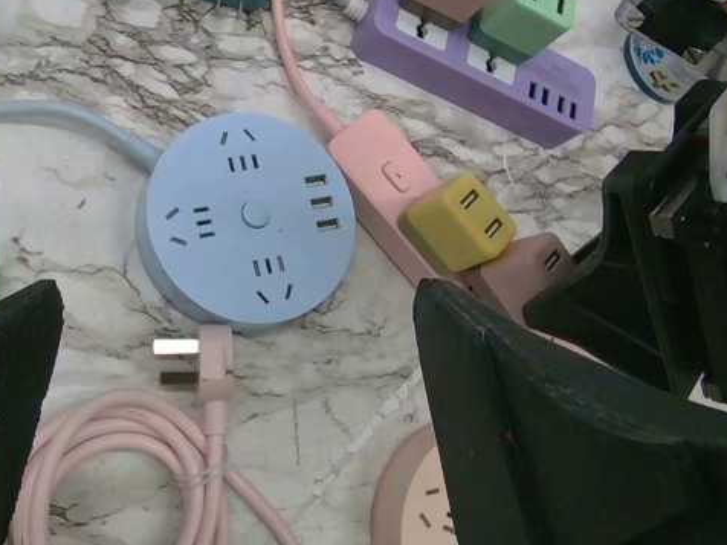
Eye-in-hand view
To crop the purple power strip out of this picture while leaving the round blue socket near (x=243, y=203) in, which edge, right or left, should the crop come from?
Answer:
Right
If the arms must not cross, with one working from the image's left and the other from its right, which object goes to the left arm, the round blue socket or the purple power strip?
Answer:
The round blue socket
